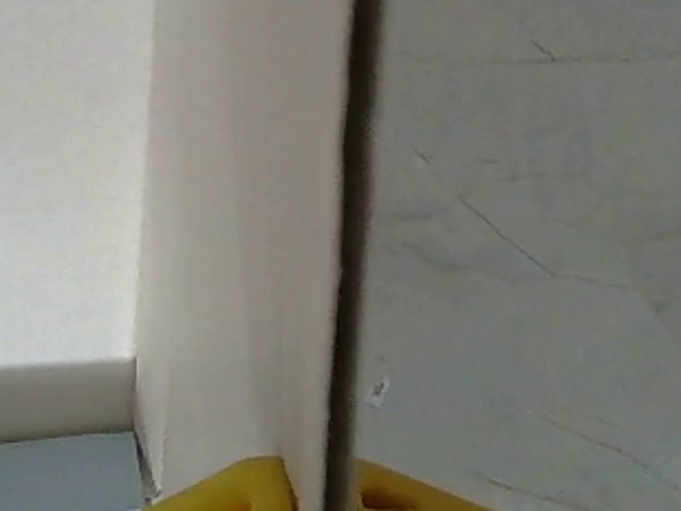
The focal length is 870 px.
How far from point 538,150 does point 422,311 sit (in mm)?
48

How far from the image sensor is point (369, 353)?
0.740 ft

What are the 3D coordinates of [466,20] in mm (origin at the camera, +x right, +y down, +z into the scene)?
(32, -60, 218)

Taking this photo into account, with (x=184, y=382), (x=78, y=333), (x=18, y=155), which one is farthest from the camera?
(x=78, y=333)

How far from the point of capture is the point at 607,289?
0.632ft

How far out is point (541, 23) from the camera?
0.21 metres

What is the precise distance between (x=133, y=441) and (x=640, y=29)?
0.17 meters

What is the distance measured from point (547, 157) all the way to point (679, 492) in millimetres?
76

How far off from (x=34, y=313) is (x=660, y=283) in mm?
148

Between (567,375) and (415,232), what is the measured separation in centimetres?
5.1

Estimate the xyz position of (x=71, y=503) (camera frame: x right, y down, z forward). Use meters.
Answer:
(-0.067, 0.062, 0.217)

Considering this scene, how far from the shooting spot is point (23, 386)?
8.78 inches

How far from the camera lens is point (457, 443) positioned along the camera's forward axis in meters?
0.21

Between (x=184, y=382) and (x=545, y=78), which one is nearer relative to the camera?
(x=184, y=382)

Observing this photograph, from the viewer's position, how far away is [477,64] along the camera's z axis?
215mm

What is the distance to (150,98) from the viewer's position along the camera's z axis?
0.21 metres

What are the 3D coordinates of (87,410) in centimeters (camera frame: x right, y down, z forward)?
(-6.8, 4.2, 23.4)

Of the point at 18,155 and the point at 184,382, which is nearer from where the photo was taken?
the point at 184,382

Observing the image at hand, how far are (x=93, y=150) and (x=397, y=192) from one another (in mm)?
77

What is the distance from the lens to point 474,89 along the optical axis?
0.21 metres

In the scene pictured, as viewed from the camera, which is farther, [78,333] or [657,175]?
[78,333]

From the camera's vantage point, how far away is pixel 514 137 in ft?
0.68

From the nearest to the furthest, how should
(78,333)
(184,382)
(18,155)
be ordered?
(184,382) → (18,155) → (78,333)
